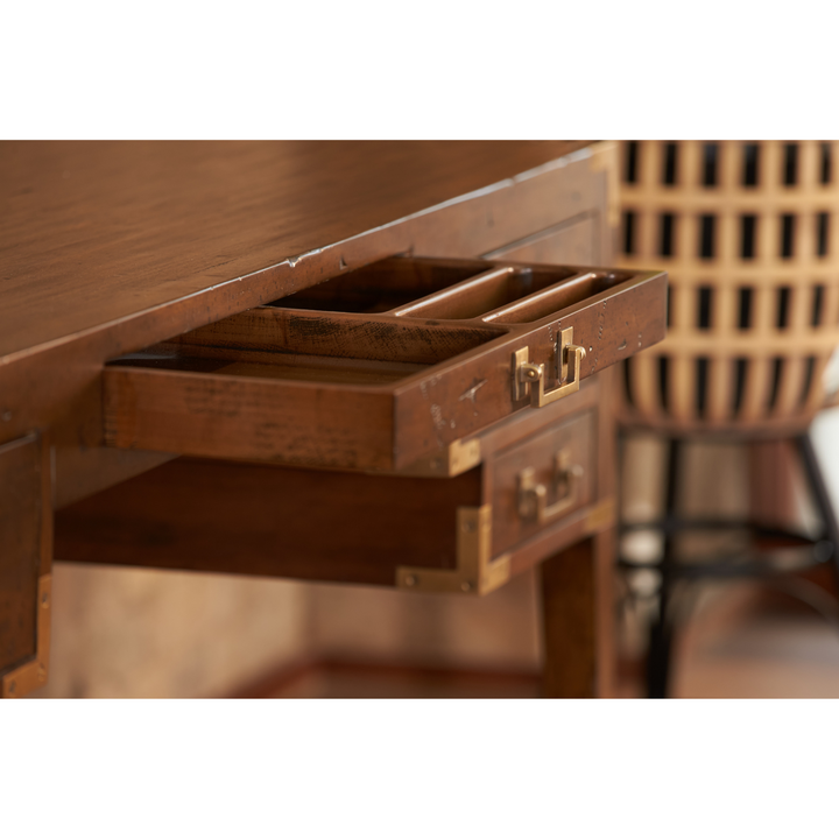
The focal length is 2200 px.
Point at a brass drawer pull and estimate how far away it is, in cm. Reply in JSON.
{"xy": [537, 373], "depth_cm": 152.1}
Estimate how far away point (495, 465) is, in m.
1.923
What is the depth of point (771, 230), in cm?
232.1
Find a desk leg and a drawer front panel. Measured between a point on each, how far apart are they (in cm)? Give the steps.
Desk leg: at (579, 620), depth ≈ 226.0 cm
Drawer front panel: at (543, 480), depth ≈ 202.4 cm
Difference in the image plane ≈ 15.9 cm
Depth difference = 226.0 - 202.4 = 23.6 cm
Distance = √(difference in the image plane² + depth difference²) = √(15.9² + 23.6²) = 28.5 cm
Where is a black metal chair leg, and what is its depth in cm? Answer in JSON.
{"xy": [665, 591], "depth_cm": 251.5}
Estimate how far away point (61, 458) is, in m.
1.472
